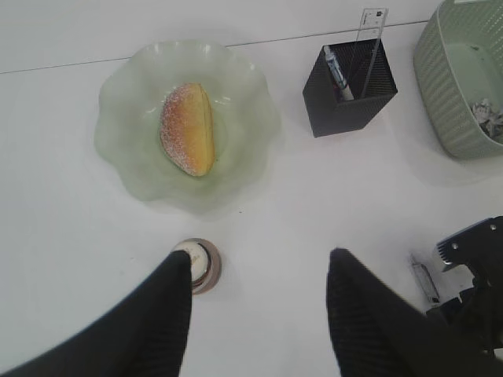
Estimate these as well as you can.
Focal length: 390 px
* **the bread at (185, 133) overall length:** 109mm.
